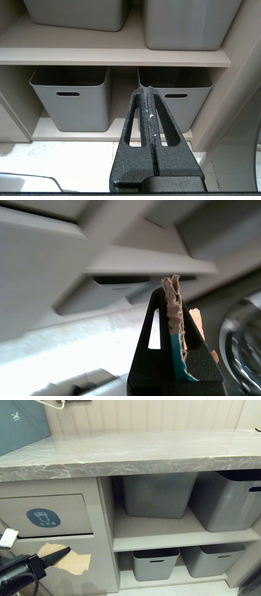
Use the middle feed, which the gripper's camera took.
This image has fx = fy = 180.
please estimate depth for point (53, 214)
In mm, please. Approximately 197 mm.
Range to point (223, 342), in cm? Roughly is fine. Approximately 86 cm.
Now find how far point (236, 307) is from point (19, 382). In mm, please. Approximately 892 mm.
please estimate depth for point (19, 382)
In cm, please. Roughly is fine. Approximately 60 cm.
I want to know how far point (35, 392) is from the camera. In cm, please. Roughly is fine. Approximately 62 cm.
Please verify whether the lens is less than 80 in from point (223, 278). Yes.
